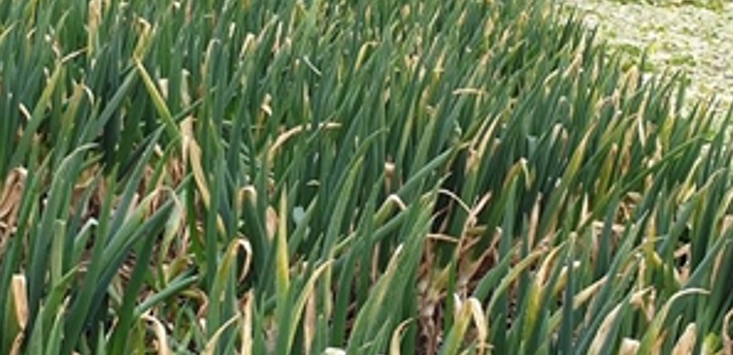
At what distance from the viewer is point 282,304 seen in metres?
1.36

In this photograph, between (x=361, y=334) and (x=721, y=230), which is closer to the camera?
(x=361, y=334)

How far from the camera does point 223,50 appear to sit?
2.68 meters

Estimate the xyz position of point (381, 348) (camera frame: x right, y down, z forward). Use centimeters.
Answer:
(2, 18, 133)

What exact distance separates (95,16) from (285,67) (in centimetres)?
57

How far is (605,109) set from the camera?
2765mm

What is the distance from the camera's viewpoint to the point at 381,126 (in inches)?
87.1

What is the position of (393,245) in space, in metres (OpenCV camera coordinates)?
(0.04, 0.11, 2.08)

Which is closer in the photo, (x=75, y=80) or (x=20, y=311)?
(x=20, y=311)

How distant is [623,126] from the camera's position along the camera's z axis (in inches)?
101

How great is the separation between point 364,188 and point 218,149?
1.27 ft

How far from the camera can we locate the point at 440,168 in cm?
235

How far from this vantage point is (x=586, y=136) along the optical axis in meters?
2.40

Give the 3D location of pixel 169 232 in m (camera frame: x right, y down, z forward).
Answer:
(-0.28, 0.08, 1.79)

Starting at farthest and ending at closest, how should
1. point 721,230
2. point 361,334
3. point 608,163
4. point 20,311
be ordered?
point 608,163
point 721,230
point 20,311
point 361,334

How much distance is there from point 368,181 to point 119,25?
2.80ft

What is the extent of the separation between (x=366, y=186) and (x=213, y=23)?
1489 mm

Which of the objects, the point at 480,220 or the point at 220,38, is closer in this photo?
the point at 480,220

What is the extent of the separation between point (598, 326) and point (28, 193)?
79 centimetres

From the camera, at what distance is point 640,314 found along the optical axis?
5.71 ft

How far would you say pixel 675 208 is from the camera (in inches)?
89.4

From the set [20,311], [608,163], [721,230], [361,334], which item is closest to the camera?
[361,334]

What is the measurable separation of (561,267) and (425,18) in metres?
2.40
